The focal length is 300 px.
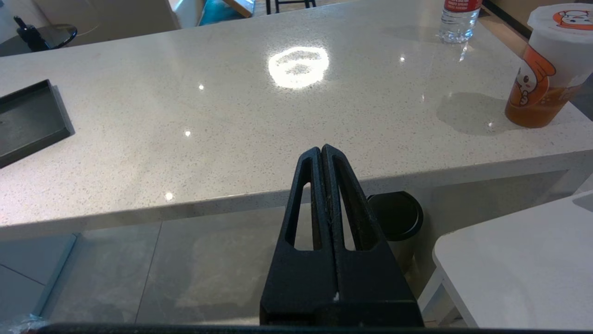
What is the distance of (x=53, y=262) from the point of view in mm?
1167

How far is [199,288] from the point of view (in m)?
1.154

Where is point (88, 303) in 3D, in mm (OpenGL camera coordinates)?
(-823, -529, -1163)

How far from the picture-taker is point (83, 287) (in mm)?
1209

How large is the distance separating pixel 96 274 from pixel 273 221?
77.3 centimetres

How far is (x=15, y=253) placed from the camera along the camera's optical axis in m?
1.032

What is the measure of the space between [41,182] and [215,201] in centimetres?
30.2

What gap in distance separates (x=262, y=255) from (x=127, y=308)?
55.1 cm

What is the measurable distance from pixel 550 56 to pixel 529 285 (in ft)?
0.957

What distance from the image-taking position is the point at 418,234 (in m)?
0.959

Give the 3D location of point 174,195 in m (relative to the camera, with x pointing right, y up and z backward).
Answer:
(-0.169, -0.036, -0.411)

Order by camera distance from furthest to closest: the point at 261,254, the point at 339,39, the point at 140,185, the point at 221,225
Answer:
the point at 221,225, the point at 261,254, the point at 339,39, the point at 140,185

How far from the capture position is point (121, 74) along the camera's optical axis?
667 millimetres

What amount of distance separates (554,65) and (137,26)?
7.753 feet

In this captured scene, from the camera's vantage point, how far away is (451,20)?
0.547 meters

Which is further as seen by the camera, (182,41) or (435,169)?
(182,41)

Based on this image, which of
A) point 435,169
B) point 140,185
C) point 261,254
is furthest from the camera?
point 261,254

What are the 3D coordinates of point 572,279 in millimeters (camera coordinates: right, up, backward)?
(364, -144, -384)

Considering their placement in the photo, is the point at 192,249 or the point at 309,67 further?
the point at 192,249

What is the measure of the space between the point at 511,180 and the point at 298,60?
46.9 centimetres

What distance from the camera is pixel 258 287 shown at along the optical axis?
1.131 m

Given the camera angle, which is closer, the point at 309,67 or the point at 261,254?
the point at 309,67

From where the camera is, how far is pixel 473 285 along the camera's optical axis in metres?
0.395
